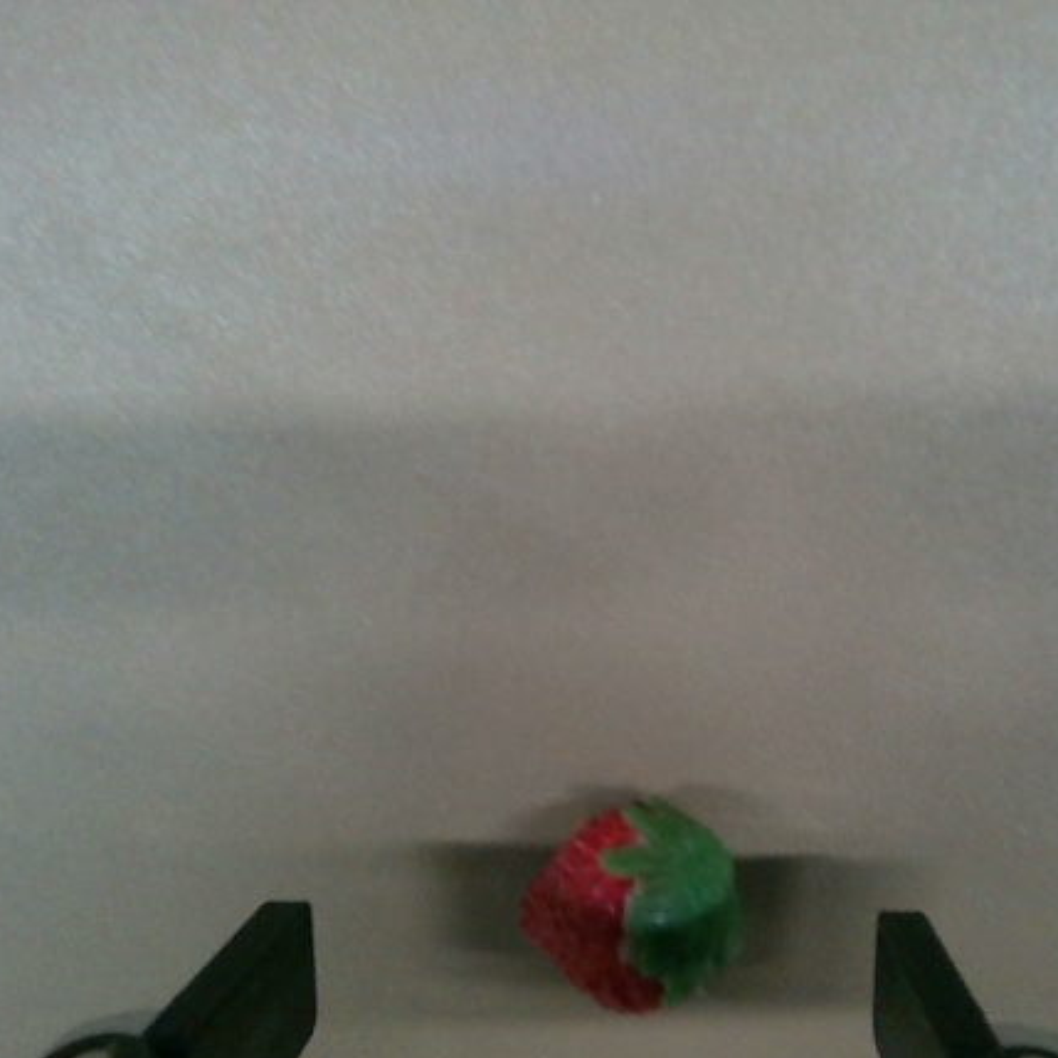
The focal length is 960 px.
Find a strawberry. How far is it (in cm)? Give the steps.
Location: (635, 911)
Edge pixels: (570, 979), (715, 834)
Span in pixels = √((715 - 570)² + (979 - 834)²) = 205 px
True span ≈ 3.2 cm
Depth = focal length · true span / span in pixels = 960 · 3.2 / 205 = 15.0 cm
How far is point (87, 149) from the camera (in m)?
0.140
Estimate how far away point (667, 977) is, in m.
0.146
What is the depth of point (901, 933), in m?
0.140
